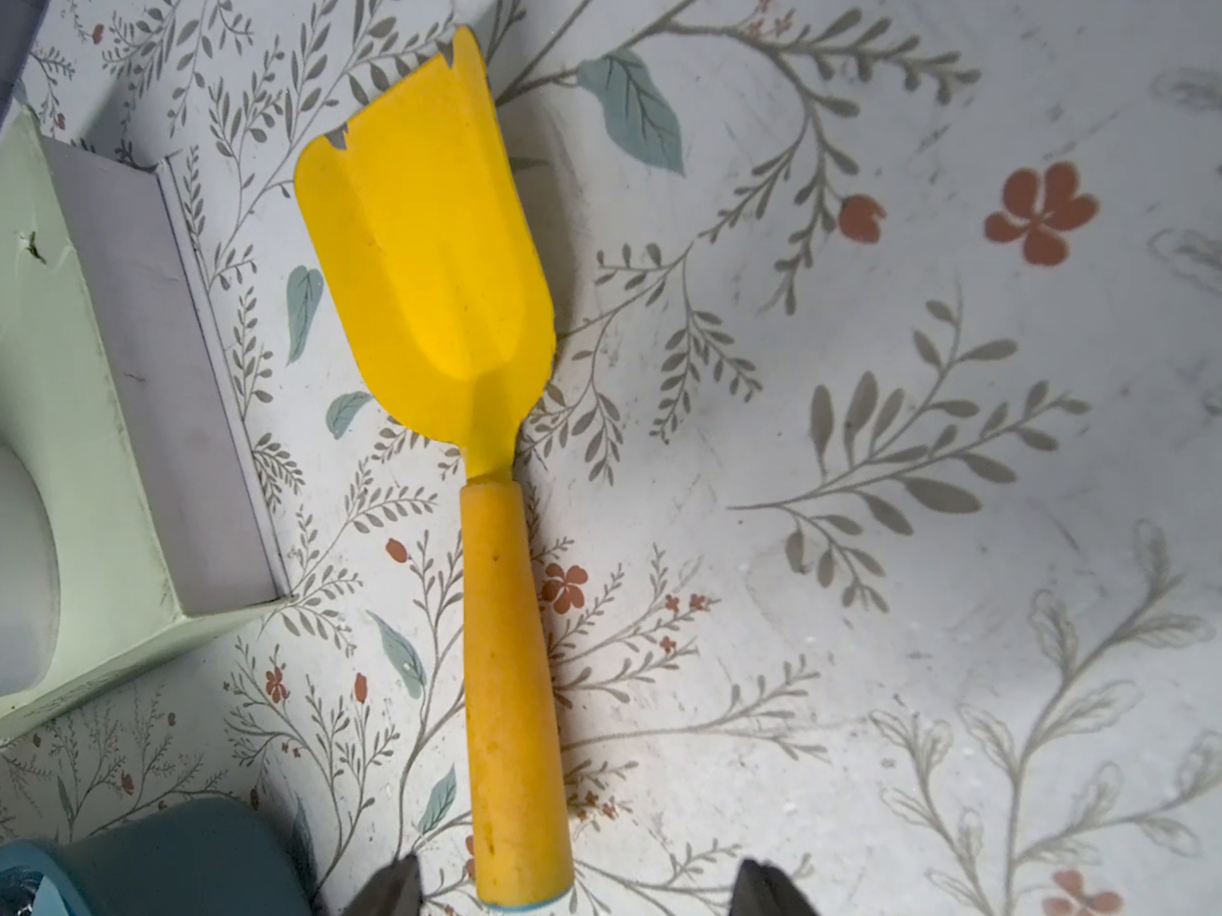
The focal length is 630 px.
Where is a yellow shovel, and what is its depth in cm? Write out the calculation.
Pixel: (409, 200)
Edges: (384, 95), (563, 785)
Span in the image = √((563 − 384)² + (785 − 95)²) = 713 px
True span ≈ 17.6 cm
Depth = focal length × true span / span in the image = 630 × 17.6 / 713 = 15.6 cm
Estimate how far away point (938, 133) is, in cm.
12.4
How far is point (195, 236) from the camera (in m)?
0.24
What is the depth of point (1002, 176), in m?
0.12
